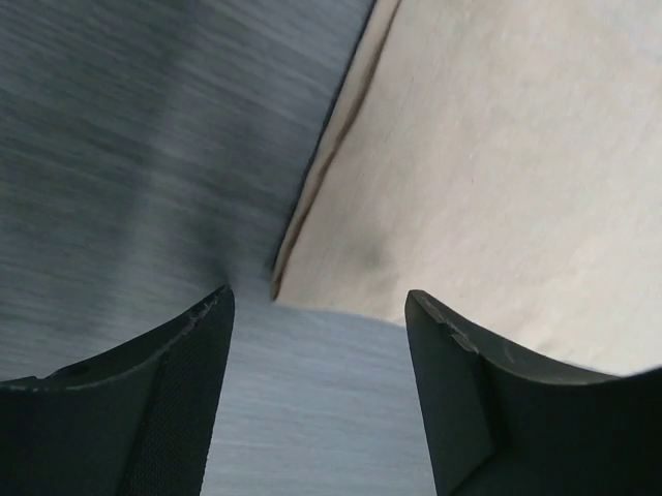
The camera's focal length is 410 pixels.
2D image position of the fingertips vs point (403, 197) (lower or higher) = lower
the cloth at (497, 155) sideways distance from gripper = right 70 mm
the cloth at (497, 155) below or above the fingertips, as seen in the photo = above
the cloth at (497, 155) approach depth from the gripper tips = 51 mm
